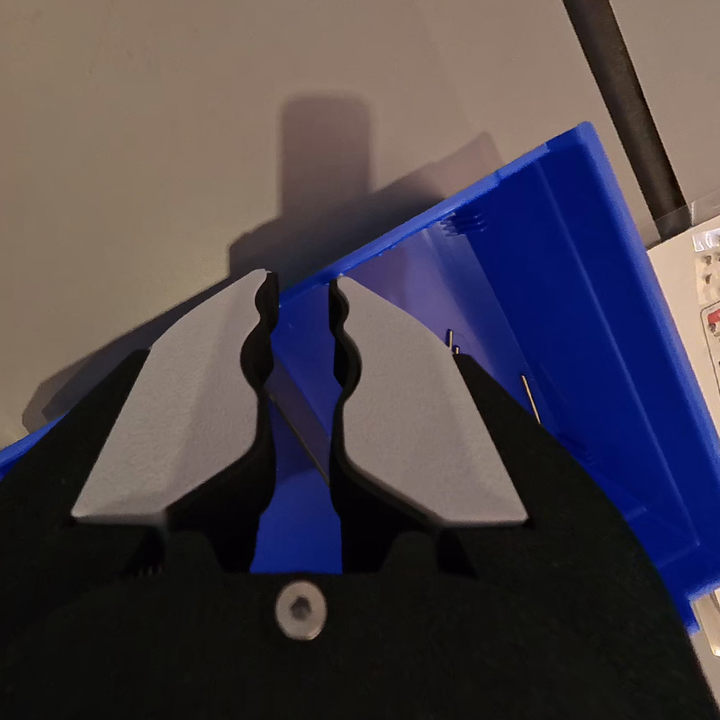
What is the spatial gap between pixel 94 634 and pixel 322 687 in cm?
2.5

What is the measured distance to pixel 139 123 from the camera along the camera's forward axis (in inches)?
7.74

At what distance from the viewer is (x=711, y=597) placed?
1.176 ft

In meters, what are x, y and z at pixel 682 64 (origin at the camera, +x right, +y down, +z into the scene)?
(0.177, -0.169, 0.249)

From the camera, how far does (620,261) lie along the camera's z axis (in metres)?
0.17

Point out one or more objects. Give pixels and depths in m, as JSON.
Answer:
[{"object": "black rod", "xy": [595, 25], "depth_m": 0.233}, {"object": "bin", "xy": [595, 300], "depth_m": 0.190}, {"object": "plain grey tabletop", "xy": [71, 25], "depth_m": 0.177}]

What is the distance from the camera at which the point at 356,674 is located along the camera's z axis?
1.90 inches

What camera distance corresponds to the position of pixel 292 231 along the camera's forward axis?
0.23 m

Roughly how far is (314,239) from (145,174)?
0.320ft

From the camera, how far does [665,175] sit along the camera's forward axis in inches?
10.51

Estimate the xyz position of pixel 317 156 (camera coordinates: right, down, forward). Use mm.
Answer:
(-26, -114, 221)

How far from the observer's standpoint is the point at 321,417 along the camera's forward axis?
264 millimetres

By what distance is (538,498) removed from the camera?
0.238 ft
